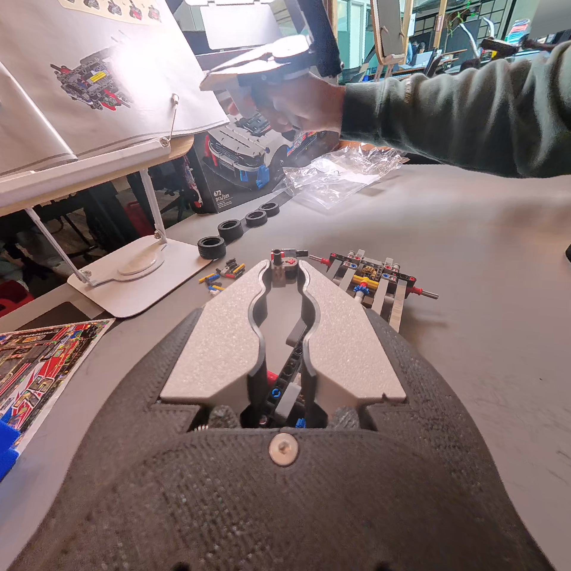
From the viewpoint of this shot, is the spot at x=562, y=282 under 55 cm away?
yes

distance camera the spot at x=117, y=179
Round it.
Depth: 198 cm.

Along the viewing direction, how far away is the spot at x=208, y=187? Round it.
I'd estimate 51 cm.

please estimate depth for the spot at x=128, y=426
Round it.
I'd say 6 cm.

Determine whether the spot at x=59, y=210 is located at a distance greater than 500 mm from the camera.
yes

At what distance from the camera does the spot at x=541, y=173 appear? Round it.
Roughly 32 cm from the viewpoint.

